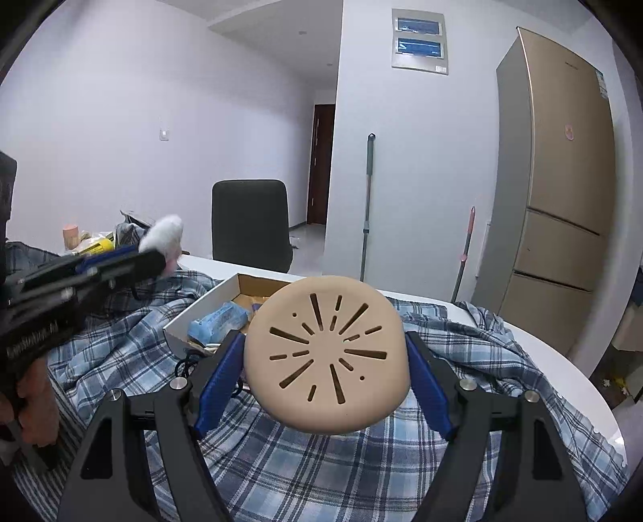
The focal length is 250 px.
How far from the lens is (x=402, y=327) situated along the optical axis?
0.362ft

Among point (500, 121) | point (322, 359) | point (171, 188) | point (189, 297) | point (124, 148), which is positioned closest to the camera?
point (322, 359)

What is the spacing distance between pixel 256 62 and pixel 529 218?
2982 mm

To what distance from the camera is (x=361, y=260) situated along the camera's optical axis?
1.464 metres

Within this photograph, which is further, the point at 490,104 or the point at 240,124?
the point at 240,124

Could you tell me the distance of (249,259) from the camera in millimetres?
1190

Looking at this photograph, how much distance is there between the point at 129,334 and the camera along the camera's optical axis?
0.260 metres

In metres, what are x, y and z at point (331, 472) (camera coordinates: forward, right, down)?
(0.152, 0.010, 0.168)

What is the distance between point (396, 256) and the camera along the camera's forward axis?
4.569 ft

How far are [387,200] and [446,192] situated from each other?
340mm

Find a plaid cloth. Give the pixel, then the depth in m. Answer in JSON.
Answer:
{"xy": [322, 462], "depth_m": 0.162}

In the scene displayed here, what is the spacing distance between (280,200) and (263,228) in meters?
0.151

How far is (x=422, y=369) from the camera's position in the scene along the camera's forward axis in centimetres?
8.7

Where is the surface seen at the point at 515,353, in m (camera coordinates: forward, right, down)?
(0.229, 0.251, 0.109)

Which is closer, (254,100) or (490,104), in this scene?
(490,104)

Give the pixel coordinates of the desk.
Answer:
(535, 341)

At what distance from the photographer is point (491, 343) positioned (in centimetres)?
25.7

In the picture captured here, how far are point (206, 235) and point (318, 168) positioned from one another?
2546 mm

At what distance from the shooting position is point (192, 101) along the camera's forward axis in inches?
60.19
